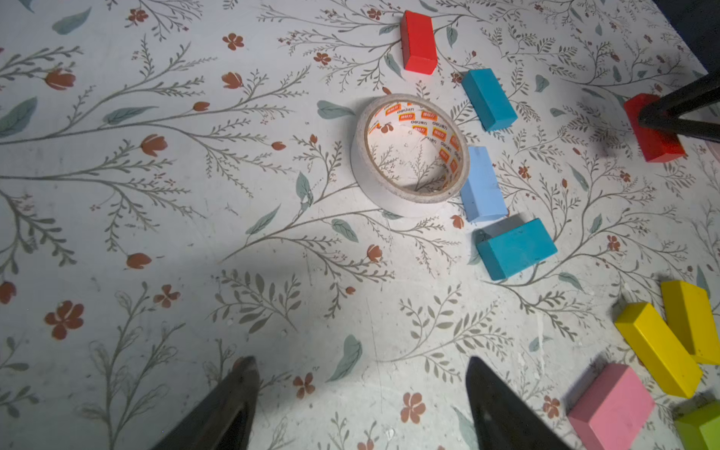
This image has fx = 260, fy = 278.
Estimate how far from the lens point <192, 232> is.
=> 6.3 inches.
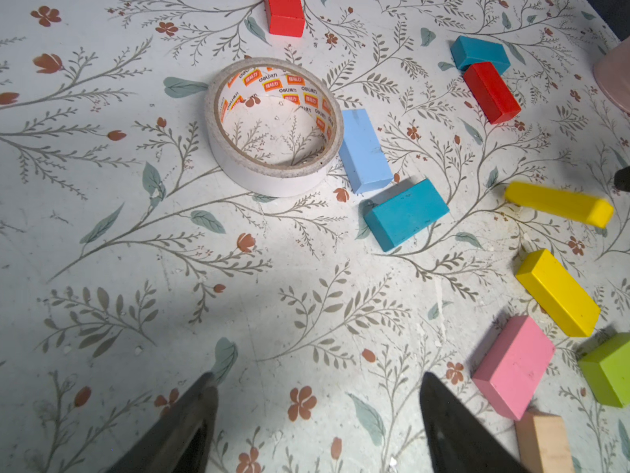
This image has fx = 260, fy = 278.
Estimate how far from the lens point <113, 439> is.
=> 4.9 inches.
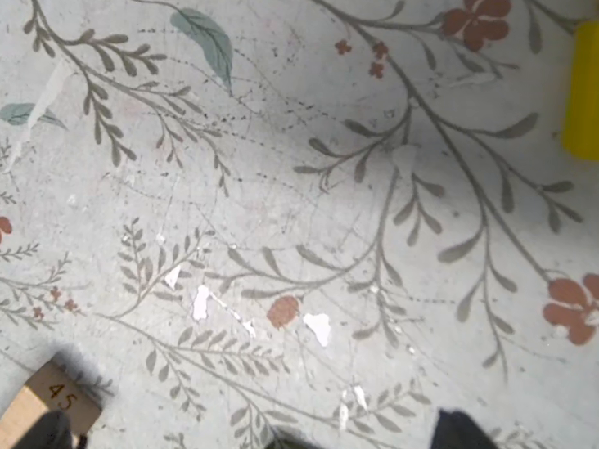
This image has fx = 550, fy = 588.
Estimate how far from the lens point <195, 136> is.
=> 6.4 inches.
